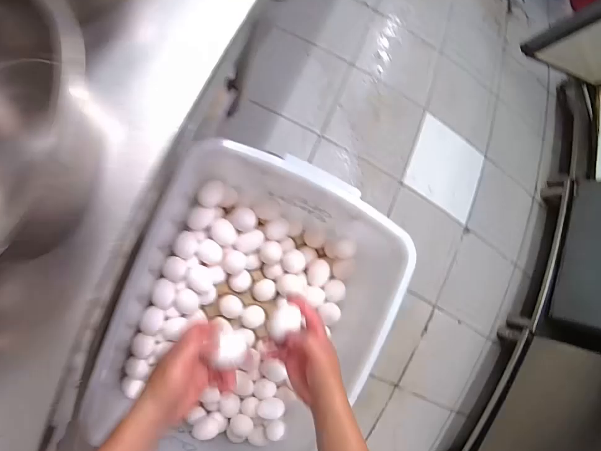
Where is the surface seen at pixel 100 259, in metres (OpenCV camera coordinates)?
(-0.141, 0.022, 0.244)

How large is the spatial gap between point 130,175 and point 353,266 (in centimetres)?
50.8

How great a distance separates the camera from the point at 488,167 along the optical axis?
1416 millimetres

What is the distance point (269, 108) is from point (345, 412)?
0.956 metres

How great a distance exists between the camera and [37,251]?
230mm

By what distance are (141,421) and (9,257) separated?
0.210 meters

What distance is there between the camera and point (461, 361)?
4.408 ft

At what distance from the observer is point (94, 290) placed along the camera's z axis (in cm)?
24.5

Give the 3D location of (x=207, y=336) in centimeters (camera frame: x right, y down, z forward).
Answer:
(-10.6, 12.9, 42.1)

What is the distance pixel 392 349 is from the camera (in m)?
1.267

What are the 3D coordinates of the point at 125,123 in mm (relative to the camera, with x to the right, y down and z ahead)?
(-127, -80, 258)

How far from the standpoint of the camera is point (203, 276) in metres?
0.644

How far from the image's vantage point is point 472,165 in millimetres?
1392

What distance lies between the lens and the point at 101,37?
0.260m

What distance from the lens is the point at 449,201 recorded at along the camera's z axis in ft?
4.351
